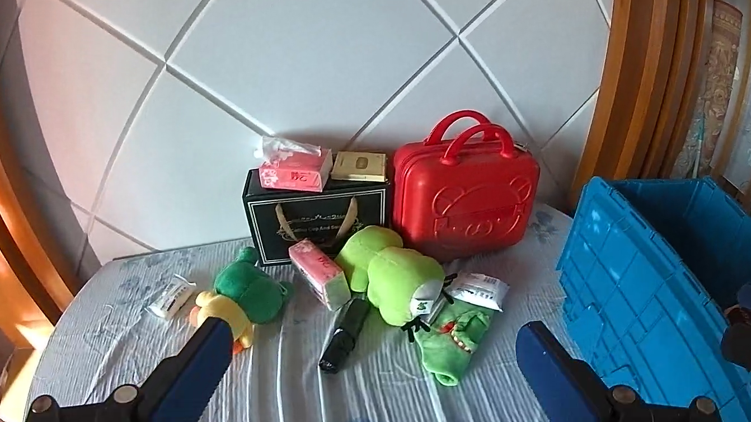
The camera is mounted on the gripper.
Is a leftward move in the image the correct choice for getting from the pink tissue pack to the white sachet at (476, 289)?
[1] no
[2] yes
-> [1]
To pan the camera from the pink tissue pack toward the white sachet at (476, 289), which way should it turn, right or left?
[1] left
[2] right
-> [2]
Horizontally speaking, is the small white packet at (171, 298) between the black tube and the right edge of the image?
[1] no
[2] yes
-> [1]
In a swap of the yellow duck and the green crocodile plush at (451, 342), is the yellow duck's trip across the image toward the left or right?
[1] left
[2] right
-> [2]
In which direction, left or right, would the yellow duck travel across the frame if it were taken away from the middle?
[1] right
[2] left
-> [2]
